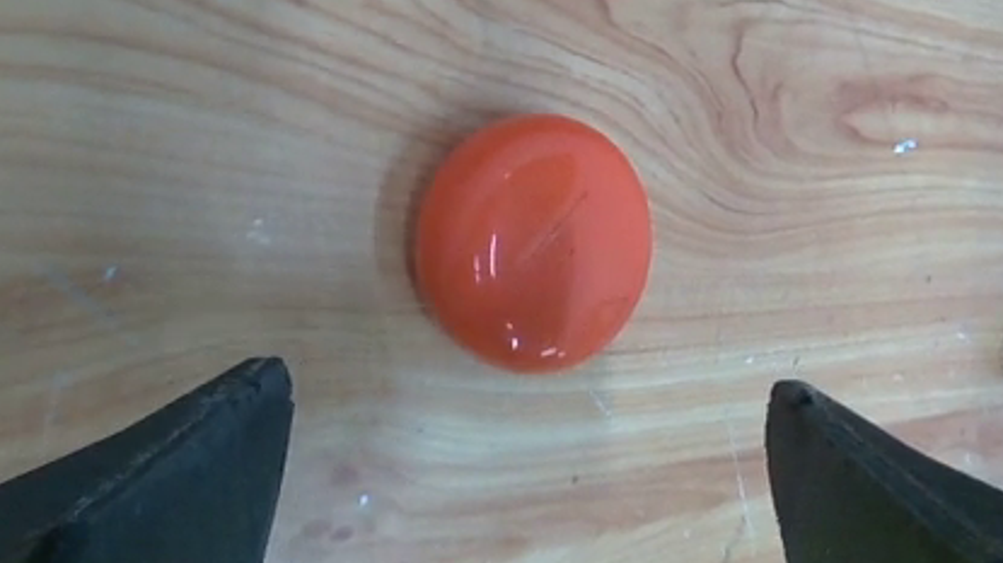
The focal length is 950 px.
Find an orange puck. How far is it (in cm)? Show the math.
Pixel: (537, 218)
Endpoints: (532, 117), (532, 370)
Apparent size = 370 - 117 = 253 px
True size ≈ 4.7 cm
Depth = focal length · true size / apparent size = 950 · 4.7 / 253 = 17.6 cm
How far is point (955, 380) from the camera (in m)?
0.289
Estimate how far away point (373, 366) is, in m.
0.177
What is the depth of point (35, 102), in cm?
14.1
